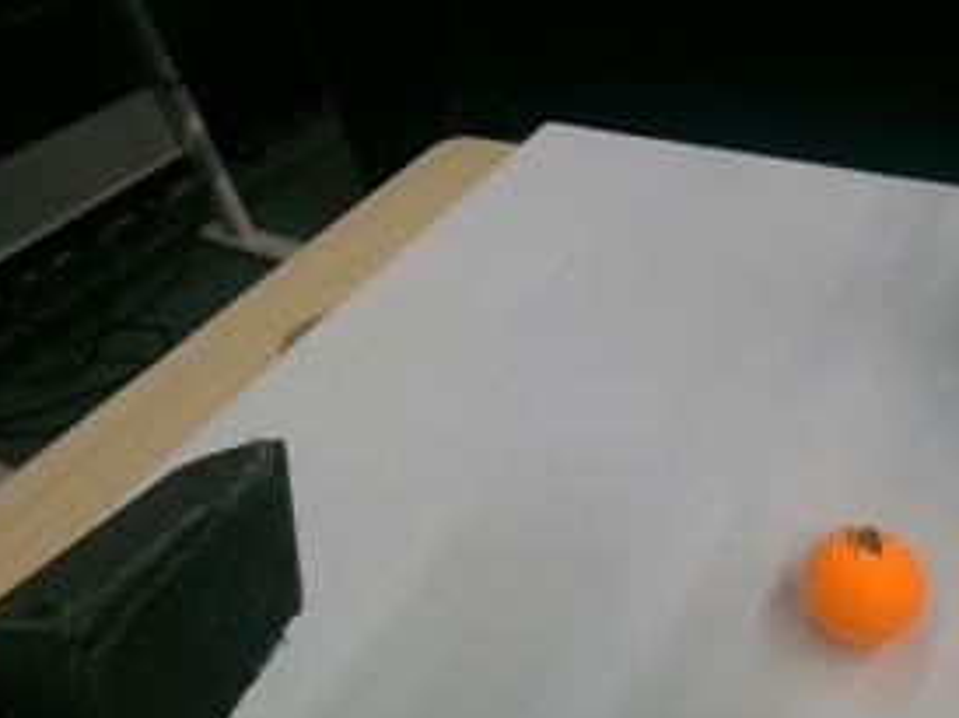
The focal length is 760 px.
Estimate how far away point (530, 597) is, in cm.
29.8
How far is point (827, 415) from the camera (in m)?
0.35
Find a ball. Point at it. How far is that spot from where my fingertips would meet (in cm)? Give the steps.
Where the fingertips would meet: pixel (653, 471), depth ≈ 11.4 cm
Ball: pixel (862, 586), depth ≈ 24.5 cm
Ahead = object depth - fingertip depth = 24.5 - 11.4 = 13.1 cm
Right of the fingertips ≈ 7.9 cm
Down from the fingertips ≈ 4.6 cm
Distance = sqrt(ahead^2 + right^2 + down^2) = sqrt(13.1^2 + 7.9^2 + 4.6^2) = 16.0 cm
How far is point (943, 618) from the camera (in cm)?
27.4
